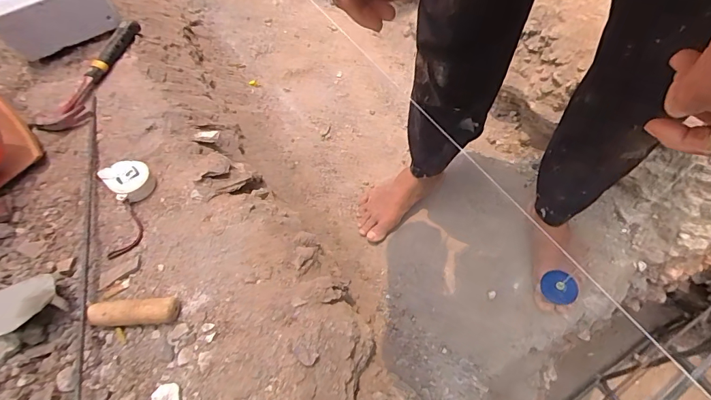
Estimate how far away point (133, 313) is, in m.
0.53
